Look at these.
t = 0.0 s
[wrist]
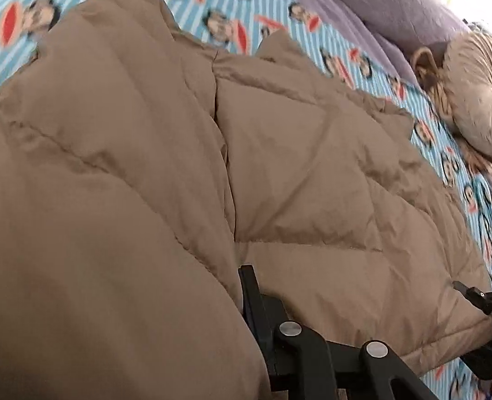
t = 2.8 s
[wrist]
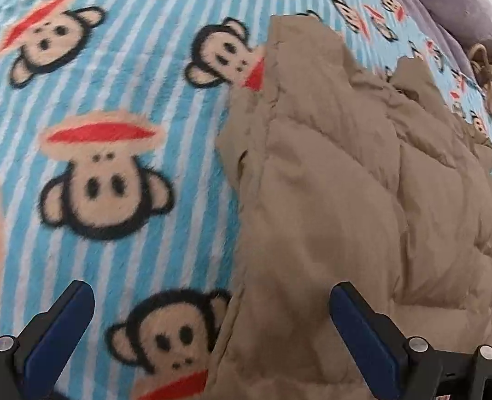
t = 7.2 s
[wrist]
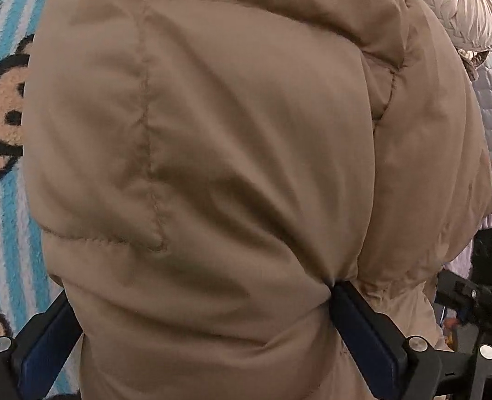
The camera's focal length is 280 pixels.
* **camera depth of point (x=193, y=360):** 0.070 metres
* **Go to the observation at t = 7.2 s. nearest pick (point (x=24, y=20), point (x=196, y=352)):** point (x=196, y=352)
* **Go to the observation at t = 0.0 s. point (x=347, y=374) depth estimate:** 0.065 metres
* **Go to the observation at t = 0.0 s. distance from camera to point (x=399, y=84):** 0.611 metres
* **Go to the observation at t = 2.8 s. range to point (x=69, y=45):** 0.136 metres
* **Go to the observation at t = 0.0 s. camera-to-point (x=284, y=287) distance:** 0.142 metres
